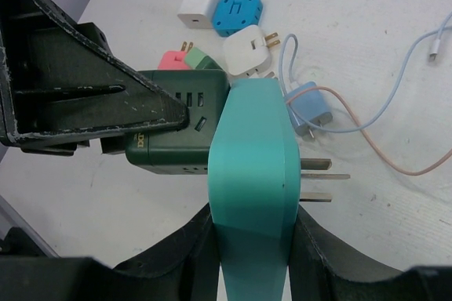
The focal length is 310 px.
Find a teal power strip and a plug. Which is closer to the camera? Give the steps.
Teal power strip: at (253, 166), depth ≈ 10.1 cm
Plug: at (238, 12), depth ≈ 41.4 cm
Compare the depths: 10.1 < 41.4
Closer: teal power strip
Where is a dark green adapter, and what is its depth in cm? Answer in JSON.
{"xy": [161, 152], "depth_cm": 16.9}
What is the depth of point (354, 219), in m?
0.302
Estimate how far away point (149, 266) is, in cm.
7.2
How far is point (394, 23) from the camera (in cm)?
33.6
